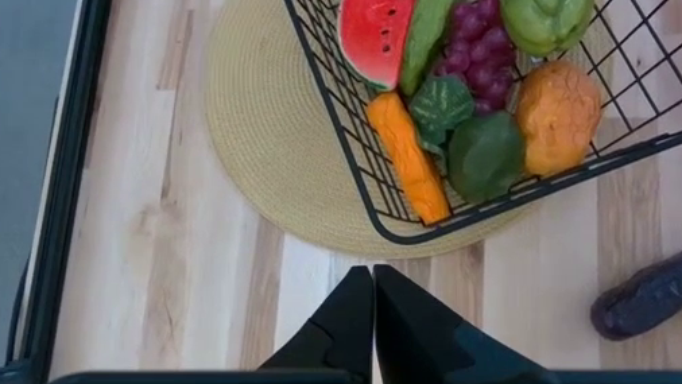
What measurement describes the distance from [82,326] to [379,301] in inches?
17.00

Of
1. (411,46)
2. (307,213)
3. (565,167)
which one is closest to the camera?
(565,167)

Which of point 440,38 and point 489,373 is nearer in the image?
point 489,373

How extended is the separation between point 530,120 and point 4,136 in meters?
1.804

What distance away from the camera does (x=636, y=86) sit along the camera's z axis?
37.5cm

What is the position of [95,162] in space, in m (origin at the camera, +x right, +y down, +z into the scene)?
(-0.256, -0.031, 0.446)

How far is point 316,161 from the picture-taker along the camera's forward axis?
0.406 meters

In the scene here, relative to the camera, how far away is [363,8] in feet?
1.228

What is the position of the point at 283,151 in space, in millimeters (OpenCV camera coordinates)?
(-54, -38, 413)

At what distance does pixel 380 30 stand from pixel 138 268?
0.314m

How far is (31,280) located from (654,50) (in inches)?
23.89

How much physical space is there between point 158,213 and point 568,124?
367 millimetres

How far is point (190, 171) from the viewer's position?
1.400ft

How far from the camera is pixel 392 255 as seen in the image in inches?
14.92

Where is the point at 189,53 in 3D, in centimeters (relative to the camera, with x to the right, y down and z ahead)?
(-15.8, -14.4, 45.3)

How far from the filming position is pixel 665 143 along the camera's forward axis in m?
0.245

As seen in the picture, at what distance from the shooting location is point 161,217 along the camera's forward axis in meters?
0.422

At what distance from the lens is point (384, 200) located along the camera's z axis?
1.236 feet

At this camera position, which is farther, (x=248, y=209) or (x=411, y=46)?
(x=248, y=209)

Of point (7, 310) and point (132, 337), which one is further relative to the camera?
point (7, 310)

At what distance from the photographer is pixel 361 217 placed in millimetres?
390

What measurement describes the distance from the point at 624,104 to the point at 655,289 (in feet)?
0.511

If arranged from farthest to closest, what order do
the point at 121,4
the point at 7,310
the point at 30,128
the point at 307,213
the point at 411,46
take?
the point at 30,128 > the point at 7,310 > the point at 121,4 > the point at 307,213 > the point at 411,46
